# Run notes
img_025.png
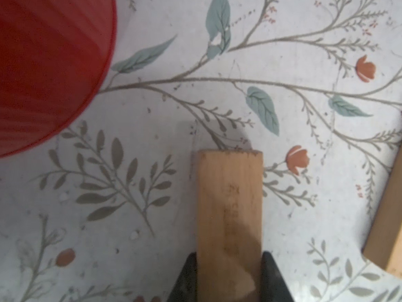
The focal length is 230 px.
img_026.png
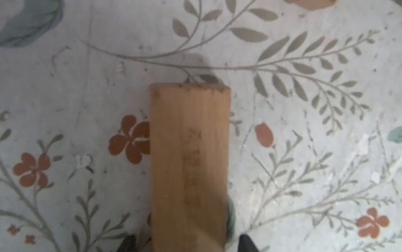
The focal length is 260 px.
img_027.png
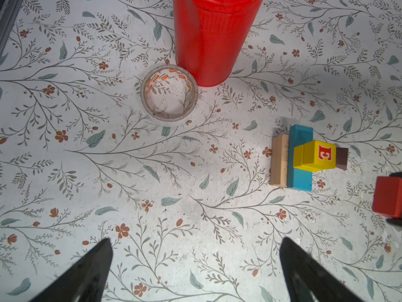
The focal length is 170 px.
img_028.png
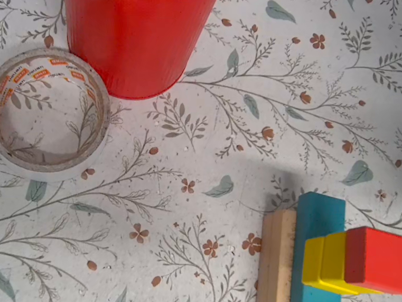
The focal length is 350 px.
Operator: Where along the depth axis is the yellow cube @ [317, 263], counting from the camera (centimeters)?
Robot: Depth: 24.0 centimetres.
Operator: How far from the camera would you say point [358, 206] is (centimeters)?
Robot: Looks like 33.8 centimetres.
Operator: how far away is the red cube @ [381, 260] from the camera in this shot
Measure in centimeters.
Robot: Roughly 20.9 centimetres.
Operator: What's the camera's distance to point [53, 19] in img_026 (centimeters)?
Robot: Approximately 7.7 centimetres.
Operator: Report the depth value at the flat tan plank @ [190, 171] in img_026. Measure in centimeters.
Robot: Looks like 8.2 centimetres.
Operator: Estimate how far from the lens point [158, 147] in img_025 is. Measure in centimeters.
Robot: About 10.1 centimetres from the camera.
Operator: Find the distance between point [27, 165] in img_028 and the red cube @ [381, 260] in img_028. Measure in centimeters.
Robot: I get 22.3 centimetres.
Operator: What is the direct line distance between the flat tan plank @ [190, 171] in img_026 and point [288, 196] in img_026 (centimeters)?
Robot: 4.8 centimetres
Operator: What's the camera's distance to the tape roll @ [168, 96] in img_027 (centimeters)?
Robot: 28.8 centimetres, roughly.
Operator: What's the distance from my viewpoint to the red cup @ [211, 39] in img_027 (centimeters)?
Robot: 20.6 centimetres from the camera.
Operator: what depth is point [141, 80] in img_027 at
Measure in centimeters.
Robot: Point [141, 80] in img_027 sits about 28.7 centimetres away.
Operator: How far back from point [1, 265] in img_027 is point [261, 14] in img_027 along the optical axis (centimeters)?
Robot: 13.1 centimetres.
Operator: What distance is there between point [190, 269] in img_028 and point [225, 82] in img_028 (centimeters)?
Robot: ~15.8 centimetres
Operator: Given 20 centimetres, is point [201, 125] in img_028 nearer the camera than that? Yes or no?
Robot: No.
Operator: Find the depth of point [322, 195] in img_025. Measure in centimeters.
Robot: Roughly 10.4 centimetres from the viewpoint.
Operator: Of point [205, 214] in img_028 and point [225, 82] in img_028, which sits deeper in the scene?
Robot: Point [225, 82] in img_028, it's more distant.
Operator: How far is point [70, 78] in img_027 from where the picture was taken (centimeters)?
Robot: Its depth is about 27.1 centimetres.
